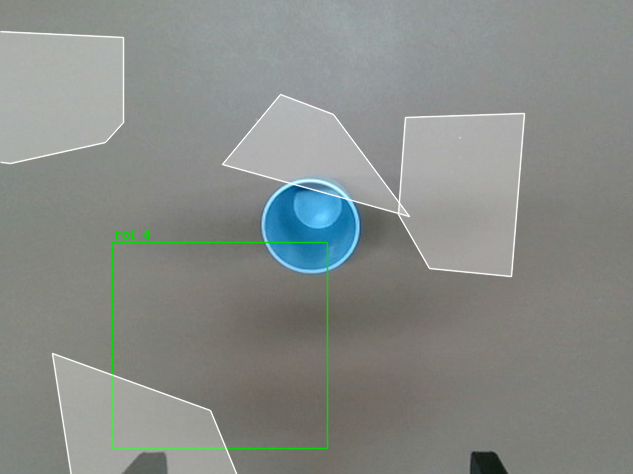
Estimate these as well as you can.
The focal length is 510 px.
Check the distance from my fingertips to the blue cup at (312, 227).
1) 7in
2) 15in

2

